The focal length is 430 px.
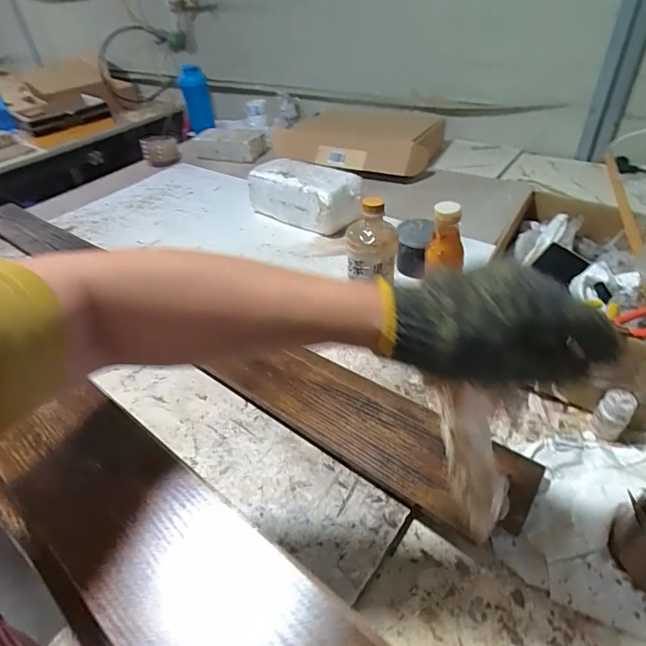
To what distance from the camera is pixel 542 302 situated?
242mm

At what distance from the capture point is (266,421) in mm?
553

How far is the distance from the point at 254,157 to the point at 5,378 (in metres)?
1.233

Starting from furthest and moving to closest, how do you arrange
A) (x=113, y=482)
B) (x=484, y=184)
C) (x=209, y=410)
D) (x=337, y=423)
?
(x=484, y=184), (x=209, y=410), (x=337, y=423), (x=113, y=482)

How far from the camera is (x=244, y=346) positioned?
0.915ft

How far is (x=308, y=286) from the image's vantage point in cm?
27.0

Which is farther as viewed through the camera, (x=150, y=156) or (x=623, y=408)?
(x=150, y=156)

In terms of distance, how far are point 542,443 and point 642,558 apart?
15.2 cm

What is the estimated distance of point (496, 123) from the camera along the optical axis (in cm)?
127.1

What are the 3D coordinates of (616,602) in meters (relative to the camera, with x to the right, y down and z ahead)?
(0.261, 0.249, 0.383)

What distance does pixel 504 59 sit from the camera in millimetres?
1156

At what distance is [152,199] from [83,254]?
1016 millimetres

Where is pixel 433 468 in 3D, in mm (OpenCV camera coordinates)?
(118, 155, 458)

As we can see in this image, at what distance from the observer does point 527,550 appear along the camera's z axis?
423 millimetres

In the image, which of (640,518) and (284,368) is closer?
(640,518)

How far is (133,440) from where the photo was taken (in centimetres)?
32.0

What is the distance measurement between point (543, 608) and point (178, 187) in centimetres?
121.2

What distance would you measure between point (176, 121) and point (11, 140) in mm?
727

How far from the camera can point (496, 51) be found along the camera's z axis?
44.38 inches

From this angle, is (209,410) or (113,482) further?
(209,410)

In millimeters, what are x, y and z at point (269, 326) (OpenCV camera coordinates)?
(-34, 2, 269)

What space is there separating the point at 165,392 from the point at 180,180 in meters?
0.837

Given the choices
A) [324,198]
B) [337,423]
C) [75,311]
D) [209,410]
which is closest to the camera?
[75,311]
